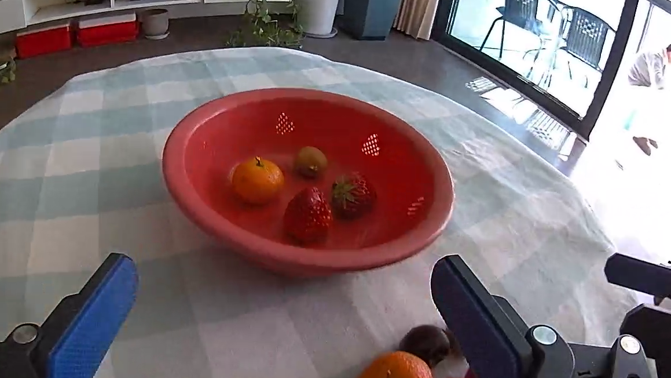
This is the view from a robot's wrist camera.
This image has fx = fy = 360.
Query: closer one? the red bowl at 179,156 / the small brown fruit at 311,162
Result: the red bowl
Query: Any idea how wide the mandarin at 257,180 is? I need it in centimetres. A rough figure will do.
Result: 4 centimetres
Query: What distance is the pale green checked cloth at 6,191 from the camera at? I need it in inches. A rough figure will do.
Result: 9 inches
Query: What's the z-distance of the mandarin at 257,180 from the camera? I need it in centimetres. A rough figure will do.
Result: 26 centimetres
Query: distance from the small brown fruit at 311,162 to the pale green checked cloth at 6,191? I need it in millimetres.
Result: 269 millimetres
